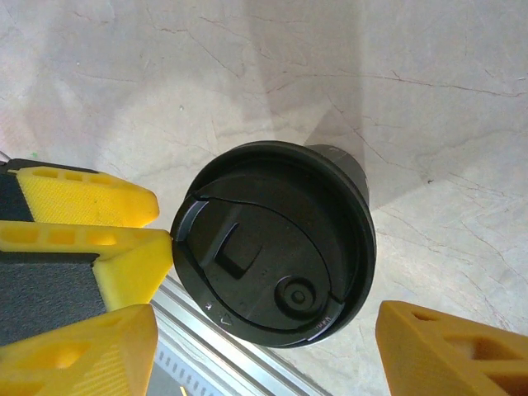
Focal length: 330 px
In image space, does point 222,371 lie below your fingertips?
yes
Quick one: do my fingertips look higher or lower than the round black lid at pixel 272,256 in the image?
lower
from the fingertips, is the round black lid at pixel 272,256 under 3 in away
yes
